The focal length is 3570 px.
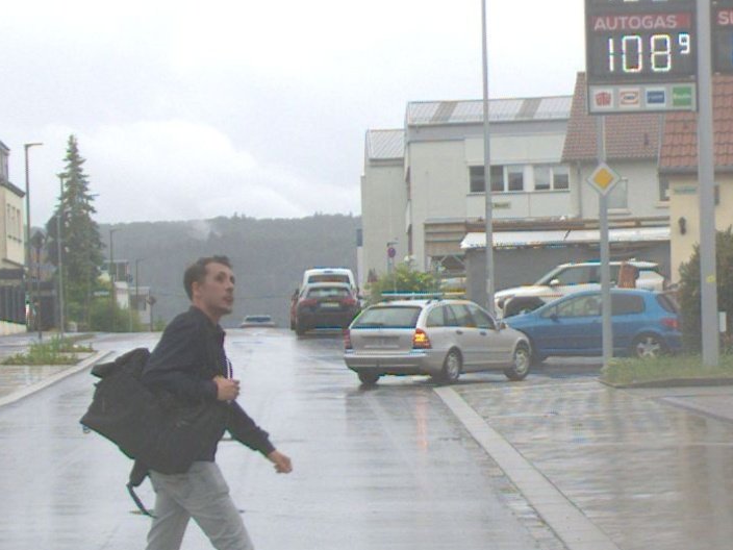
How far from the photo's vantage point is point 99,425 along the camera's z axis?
14.0 meters

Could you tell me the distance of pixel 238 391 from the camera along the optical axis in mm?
14162

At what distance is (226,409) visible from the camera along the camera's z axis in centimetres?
1416

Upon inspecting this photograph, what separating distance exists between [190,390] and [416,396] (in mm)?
44525

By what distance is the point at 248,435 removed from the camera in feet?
47.7

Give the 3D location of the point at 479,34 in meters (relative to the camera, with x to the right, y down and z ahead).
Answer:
(0.28, -0.58, 8.69)

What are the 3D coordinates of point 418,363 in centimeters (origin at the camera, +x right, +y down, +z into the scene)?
(85, 143, 5843)

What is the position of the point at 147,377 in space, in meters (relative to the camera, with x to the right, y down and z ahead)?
(-0.86, 0.40, 13.98)

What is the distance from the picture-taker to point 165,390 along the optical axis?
45.9 feet

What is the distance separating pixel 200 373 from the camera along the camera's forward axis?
14.1 meters

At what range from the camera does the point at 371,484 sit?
58400 millimetres

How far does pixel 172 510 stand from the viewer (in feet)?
46.8

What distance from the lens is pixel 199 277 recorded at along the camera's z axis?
14.2 meters

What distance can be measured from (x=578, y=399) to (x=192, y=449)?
5.41m
